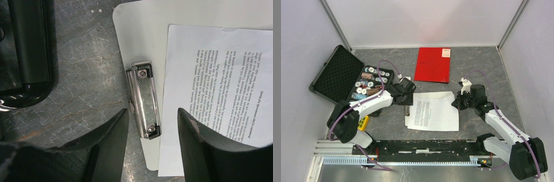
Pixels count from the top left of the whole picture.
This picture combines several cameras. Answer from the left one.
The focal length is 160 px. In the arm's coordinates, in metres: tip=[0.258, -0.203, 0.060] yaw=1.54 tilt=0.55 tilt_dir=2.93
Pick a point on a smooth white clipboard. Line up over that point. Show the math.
Smooth white clipboard: pixel (143, 34)
Where the gripper would land: (148, 93)
Gap right in the image ~ -0.005 m
Gap up in the image ~ 0.067 m
Image right, in the arm's axes = (cos(yaw), sin(yaw)) = (cos(1.54), sin(1.54)) = (0.031, 1.000)
Image up, in the arm's axes = (-sin(yaw), cos(yaw)) = (-1.000, 0.031)
Move = gap right * image right + gap up * image up = -0.005 * (0.031, 1.000) + 0.067 * (-1.000, 0.031) = (-0.067, -0.003) m
Goal = tip + move = (0.258, -0.203) + (-0.067, -0.003) = (0.191, -0.206) m
Distance to move = sqrt((-0.067)**2 + (-0.003)**2) = 0.067 m
Lined up before moving (within 0.02 m)? 0.067 >= 0.02, so no
